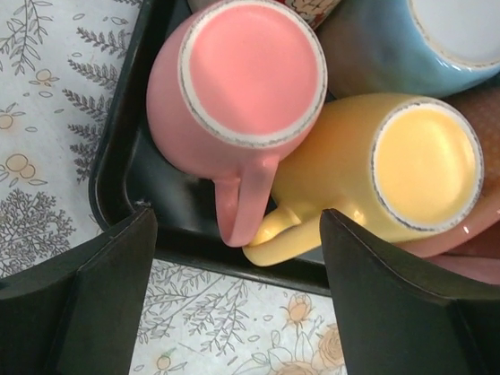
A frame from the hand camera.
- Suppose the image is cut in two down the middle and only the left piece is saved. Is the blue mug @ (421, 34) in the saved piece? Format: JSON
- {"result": "no"}
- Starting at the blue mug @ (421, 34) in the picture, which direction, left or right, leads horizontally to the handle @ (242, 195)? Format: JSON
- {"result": "left"}
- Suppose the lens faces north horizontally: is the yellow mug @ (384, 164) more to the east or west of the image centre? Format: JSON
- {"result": "east"}
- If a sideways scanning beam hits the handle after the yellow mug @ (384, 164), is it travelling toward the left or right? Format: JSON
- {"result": "left"}
